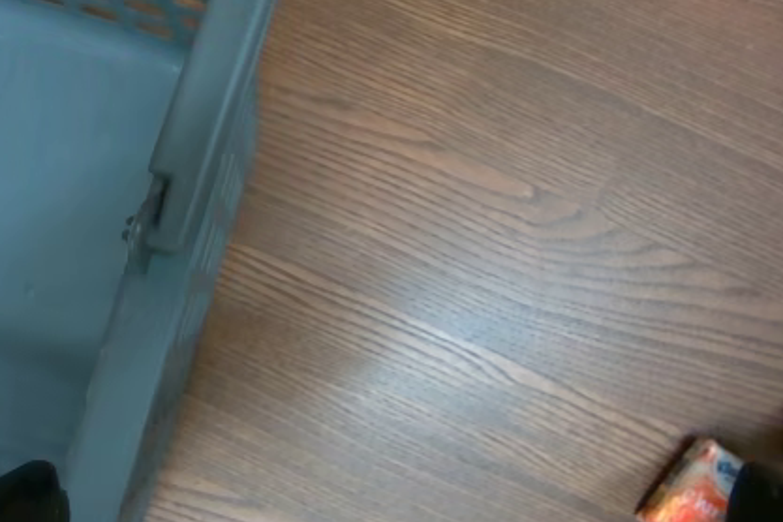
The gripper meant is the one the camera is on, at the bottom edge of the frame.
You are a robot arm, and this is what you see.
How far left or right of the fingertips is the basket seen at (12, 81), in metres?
0.24 metres left.
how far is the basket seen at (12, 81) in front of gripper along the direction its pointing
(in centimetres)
35 centimetres.
